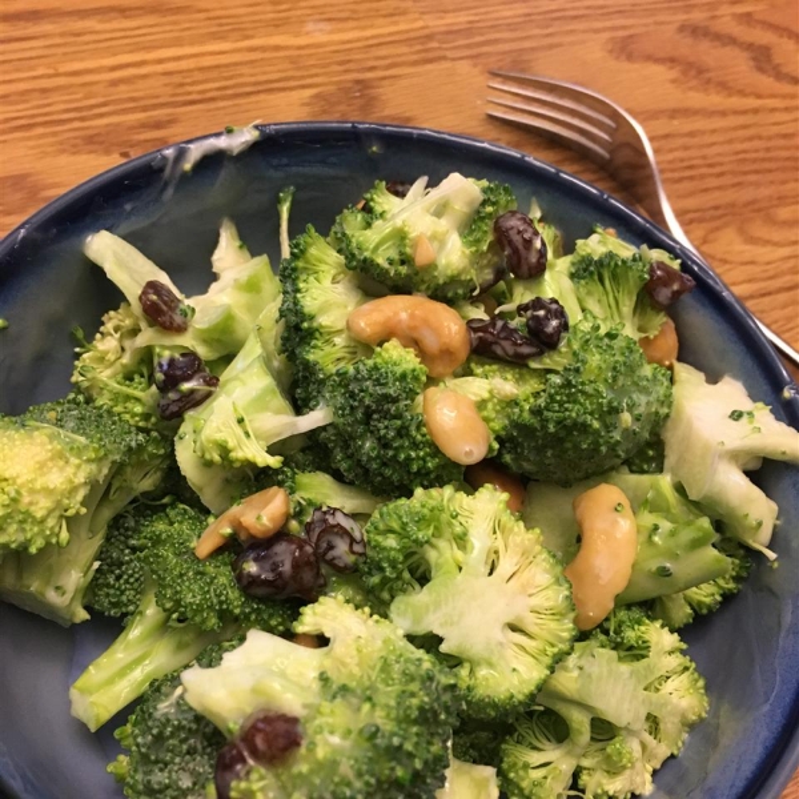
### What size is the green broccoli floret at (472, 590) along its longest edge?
39mm.

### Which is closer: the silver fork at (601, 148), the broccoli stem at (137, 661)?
The broccoli stem.

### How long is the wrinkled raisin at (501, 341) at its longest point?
14mm.

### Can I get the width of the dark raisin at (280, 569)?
11mm.

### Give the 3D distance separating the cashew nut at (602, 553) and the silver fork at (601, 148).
98mm.

